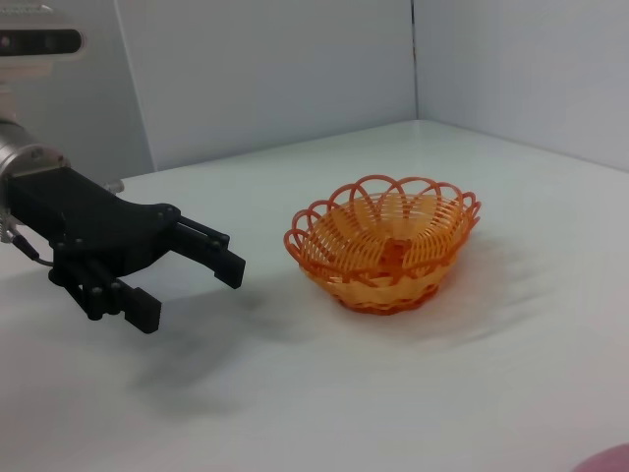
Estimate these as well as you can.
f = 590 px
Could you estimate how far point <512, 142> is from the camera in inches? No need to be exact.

It's 29in away.

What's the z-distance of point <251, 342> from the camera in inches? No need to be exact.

About 15in.

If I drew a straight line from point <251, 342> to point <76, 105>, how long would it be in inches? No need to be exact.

Best guess: 32in.

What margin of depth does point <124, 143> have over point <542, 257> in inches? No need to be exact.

25in.

